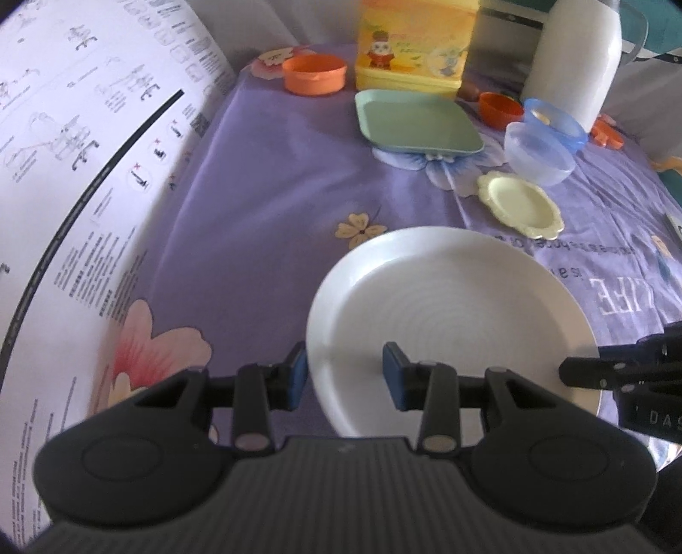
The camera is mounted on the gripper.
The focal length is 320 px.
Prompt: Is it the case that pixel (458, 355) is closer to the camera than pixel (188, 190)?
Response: Yes

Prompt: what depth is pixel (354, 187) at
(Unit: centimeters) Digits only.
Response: 27.9

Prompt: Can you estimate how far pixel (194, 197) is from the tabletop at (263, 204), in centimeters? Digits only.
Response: 7.1

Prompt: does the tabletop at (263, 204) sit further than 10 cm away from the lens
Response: Yes

